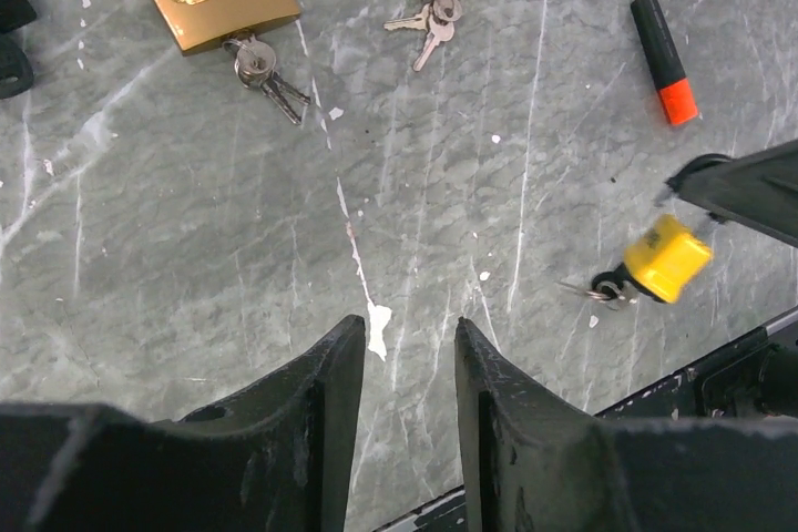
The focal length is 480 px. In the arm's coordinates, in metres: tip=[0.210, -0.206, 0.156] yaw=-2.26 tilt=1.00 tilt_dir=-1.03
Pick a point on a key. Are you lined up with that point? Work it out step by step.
Key: pixel (439, 28)
Spot straight below the gripper: (305, 304)
Gap right in the picture ≈ 0.081 m
Gap up in the picture ≈ 0.179 m
Picture right, in the arm's axes = (cos(yaw), sin(yaw)) = (cos(-2.26), sin(-2.26)) = (-0.636, -0.772)
Picture up, in the arm's axes = (-sin(yaw), cos(yaw)) = (0.772, -0.636)
Move = gap right × picture right + gap up × picture up = 0.081 × (-0.636, -0.772) + 0.179 × (0.772, -0.636) = (0.087, -0.176) m
New position = tip + move = (0.210, -0.206) + (0.087, -0.176) = (0.297, -0.382) m
Length of the move = √(0.087² + (-0.176)²) = 0.196 m
Lined up (within 0.02 m)? 0.196 ≥ 0.02, so no
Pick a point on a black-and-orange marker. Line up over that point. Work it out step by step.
Black-and-orange marker: pixel (671, 82)
Spot straight below the gripper: (305, 304)
Gap right in the picture ≈ 0.286 m
Gap up in the picture ≈ 0.178 m
Picture right, in the arm's axes = (cos(yaw), sin(yaw)) = (cos(-2.26), sin(-2.26)) = (-0.636, -0.772)
Picture up, in the arm's axes = (-sin(yaw), cos(yaw)) = (0.772, -0.636)
Move = gap right × picture right + gap up × picture up = 0.286 × (-0.636, -0.772) + 0.178 × (0.772, -0.636) = (-0.044, -0.334) m
New position = tip + move = (0.210, -0.206) + (-0.044, -0.334) = (0.166, -0.540) m
Length of the move = √((-0.044)² + (-0.334)²) = 0.337 m
Lined up before the move (within 0.02 m)? 0.337 ≥ 0.02, so no
